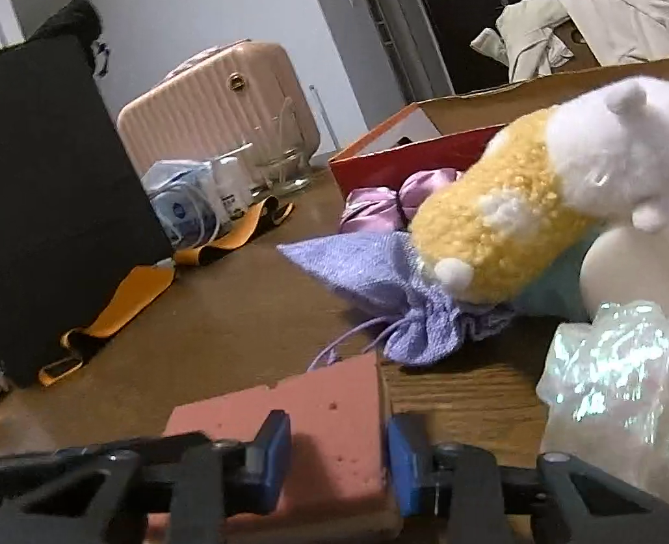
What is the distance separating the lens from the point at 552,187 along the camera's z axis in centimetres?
17.2

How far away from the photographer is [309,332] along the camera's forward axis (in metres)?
0.298

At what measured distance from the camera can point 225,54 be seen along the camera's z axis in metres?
0.678

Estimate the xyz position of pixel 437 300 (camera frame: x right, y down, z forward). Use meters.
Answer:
(0.046, 0.012, 0.212)

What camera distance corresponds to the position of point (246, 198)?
0.647 meters

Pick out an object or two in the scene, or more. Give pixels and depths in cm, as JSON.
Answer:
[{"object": "black paper bag", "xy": [17, 200], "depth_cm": 42.1}, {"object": "yellow-and-white plush toy", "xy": [564, 194], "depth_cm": 17.0}, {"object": "lilac drawstring pouch", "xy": [391, 289], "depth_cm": 22.5}]

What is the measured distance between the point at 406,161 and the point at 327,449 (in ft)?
0.856

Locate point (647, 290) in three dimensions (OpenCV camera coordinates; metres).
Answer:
(0.115, 0.005, 0.151)

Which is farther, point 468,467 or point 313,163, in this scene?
point 313,163

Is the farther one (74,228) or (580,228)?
(74,228)

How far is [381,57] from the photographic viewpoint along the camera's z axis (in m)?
3.336

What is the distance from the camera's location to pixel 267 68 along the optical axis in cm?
70.9

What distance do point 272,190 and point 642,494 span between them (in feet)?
2.143

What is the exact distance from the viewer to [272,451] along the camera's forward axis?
106 millimetres

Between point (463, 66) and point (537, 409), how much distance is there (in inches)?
193.10

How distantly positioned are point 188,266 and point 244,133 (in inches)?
10.64

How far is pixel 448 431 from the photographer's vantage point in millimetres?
182

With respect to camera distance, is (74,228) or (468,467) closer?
(468,467)
